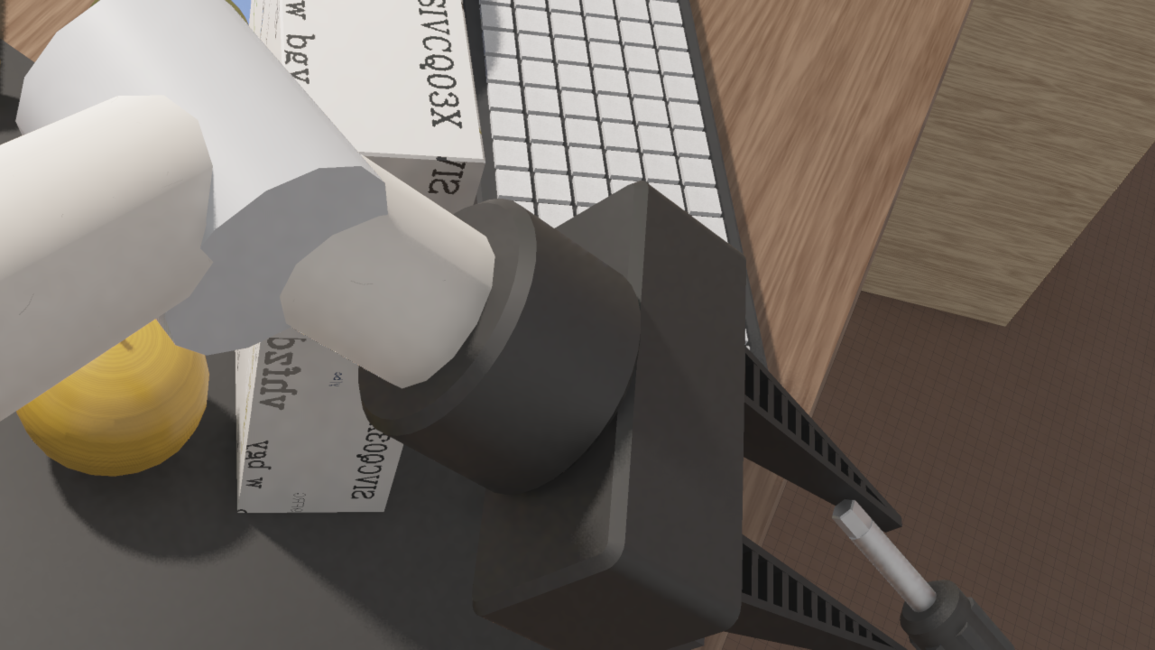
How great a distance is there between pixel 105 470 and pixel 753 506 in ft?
0.892

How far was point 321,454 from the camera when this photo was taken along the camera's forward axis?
557mm

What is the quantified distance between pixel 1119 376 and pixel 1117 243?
236mm

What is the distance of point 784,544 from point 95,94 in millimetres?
1348

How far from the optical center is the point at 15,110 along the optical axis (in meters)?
0.676

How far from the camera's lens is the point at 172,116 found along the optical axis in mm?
309

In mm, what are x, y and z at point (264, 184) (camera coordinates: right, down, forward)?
(-64, -29, 306)

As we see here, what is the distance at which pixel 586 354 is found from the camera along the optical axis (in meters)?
0.365

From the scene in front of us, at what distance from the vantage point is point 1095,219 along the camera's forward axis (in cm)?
203.0

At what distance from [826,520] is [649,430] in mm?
1288

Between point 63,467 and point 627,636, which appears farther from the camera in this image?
point 63,467

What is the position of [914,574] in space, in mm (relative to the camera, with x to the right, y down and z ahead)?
(111, 82, 489)

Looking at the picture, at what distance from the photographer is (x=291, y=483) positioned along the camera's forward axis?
1.876 ft

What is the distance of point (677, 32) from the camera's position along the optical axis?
79.4 cm

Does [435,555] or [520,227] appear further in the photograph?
[435,555]

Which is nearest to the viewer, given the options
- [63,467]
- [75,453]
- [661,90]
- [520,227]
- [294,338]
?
[520,227]

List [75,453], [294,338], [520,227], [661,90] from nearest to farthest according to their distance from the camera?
[520,227] → [294,338] → [75,453] → [661,90]

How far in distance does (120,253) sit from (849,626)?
0.862ft

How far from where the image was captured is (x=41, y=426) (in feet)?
1.774

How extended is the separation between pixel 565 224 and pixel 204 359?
0.198 m

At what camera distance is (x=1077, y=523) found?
1.711 meters

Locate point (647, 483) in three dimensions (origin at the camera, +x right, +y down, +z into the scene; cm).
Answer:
(1.7, 3.9, 36.9)

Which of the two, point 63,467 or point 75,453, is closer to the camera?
point 75,453
